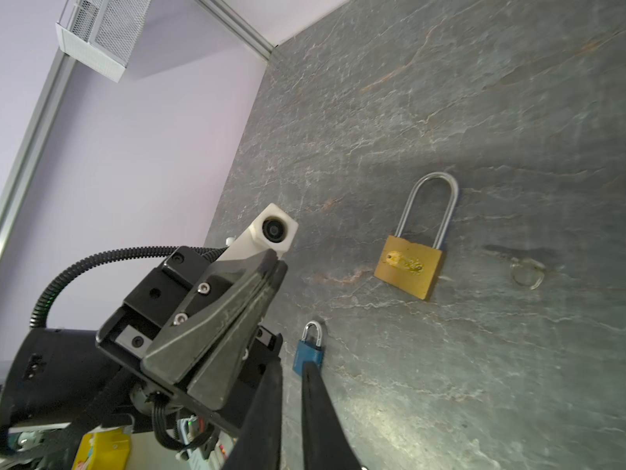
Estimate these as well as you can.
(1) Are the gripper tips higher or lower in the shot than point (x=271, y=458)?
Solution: The gripper tips are higher in the shot.
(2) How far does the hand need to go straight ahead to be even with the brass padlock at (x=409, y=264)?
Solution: 0.147 metres more.
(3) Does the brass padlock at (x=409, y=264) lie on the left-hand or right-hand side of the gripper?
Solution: Right, no doubt.
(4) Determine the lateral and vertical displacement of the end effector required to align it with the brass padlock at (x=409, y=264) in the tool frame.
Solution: Go 0.116 metres right and 0.056 metres down.
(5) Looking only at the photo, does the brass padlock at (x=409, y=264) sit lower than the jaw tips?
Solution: No.
